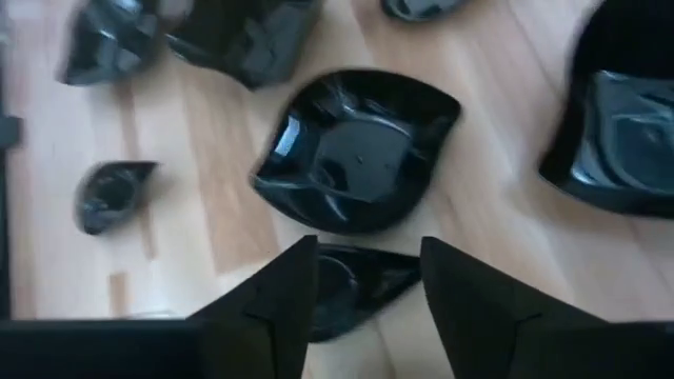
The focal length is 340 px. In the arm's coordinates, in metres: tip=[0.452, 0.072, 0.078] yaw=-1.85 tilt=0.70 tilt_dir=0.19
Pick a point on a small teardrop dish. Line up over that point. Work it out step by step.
Small teardrop dish: at (354, 282)
Where the gripper would land: (401, 258)
Error right in the picture ≈ -0.023 m
Error up in the picture ≈ -0.011 m
Picture right, in the arm's axes = (cos(yaw), sin(yaw)) = (cos(-1.85), sin(-1.85)) = (-0.276, -0.961)
Picture up, in the arm's axes = (-sin(yaw), cos(yaw)) = (0.961, -0.276)
Move = error right · picture right + error up · picture up = -0.023 · (-0.276, -0.961) + (-0.011) · (0.961, -0.276) = (-0.004, 0.025) m
Goal = tip + move = (0.452, 0.072) + (-0.004, 0.025) = (0.448, 0.097) m
Length of the move = √((-0.004)² + 0.025²) = 0.025 m
Lined up before moving (within 0.02 m)? 0.025 ≥ 0.02, so no
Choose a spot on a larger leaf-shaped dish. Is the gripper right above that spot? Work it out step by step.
Larger leaf-shaped dish: at (354, 147)
Where the gripper would land: (401, 258)
Error right in the picture ≈ -0.020 m
Error up in the picture ≈ 0.054 m
Picture right, in the arm's axes = (cos(yaw), sin(yaw)) = (cos(-1.85), sin(-1.85)) = (-0.276, -0.961)
Picture up, in the arm's axes = (-sin(yaw), cos(yaw)) = (0.961, -0.276)
Move = error right · picture right + error up · picture up = -0.020 · (-0.276, -0.961) + 0.054 · (0.961, -0.276) = (0.057, 0.004) m
Goal = tip + move = (0.452, 0.072) + (0.057, 0.004) = (0.509, 0.076) m
Length of the move = √(0.057² + 0.004²) = 0.057 m
Lined up (within 0.02 m)? 0.057 ≥ 0.02, so no
